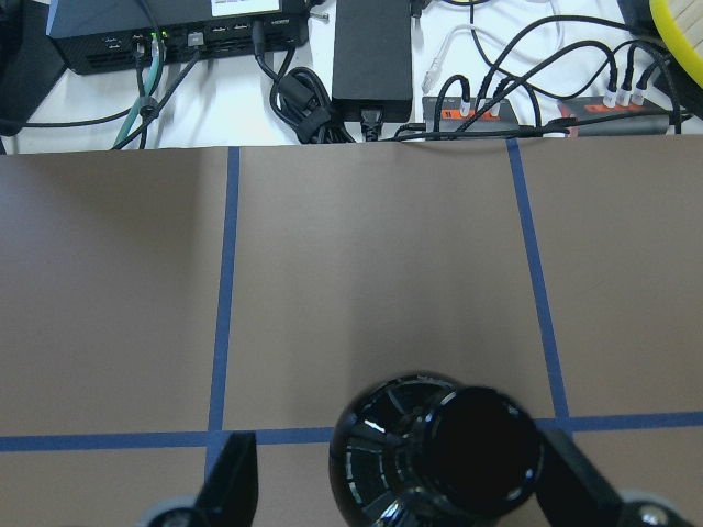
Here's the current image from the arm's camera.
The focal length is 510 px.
Q: How far away does the spot at (588, 46) sit from the point where this was shot in cm? Leave out the unit.
A: 57.3
Q: What's the camera depth reading for the spot at (542, 373) in cm? Leave out the unit.
A: 36.6
Q: Where along the depth axis is the spot at (74, 287), counting from the camera in cm? Leave out the unit.
A: 39.0
Q: What distance is the spot at (41, 131) from the camera at in cm? Leave out the unit.
A: 53.1
Q: Is the camera closer to the spot at (138, 96) than to the spot at (51, 449)? True or false?
A: false
